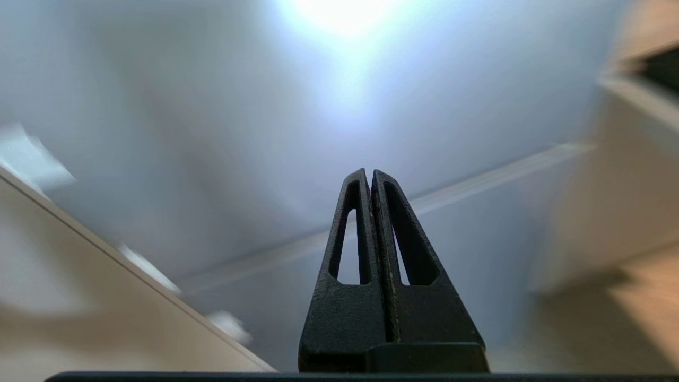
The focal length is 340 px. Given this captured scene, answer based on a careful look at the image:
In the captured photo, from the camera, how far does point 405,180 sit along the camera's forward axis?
0.439m

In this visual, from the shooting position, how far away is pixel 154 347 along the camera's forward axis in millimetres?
745

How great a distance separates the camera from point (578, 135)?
1.484 ft

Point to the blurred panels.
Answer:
(212,159)

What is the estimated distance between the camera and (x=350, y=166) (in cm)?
40.5

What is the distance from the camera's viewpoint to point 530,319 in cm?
103.4

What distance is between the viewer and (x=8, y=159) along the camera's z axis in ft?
1.069

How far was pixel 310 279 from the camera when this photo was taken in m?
0.529
